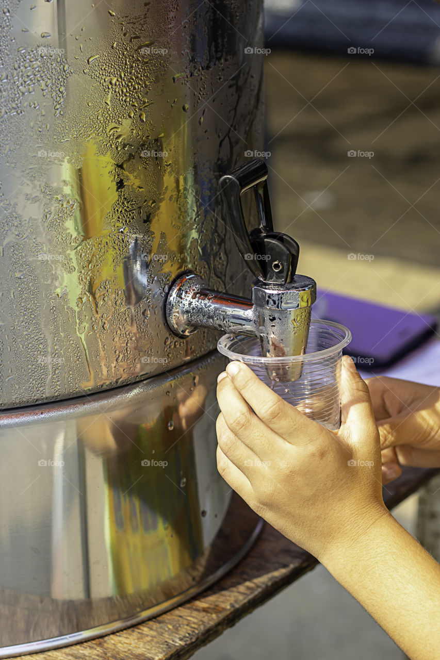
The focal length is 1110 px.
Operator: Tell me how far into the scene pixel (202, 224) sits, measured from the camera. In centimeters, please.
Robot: About 65.4 centimeters
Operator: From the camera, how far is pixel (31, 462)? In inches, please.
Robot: About 24.6 inches
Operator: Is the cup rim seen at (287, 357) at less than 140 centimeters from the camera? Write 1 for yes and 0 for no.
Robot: 1
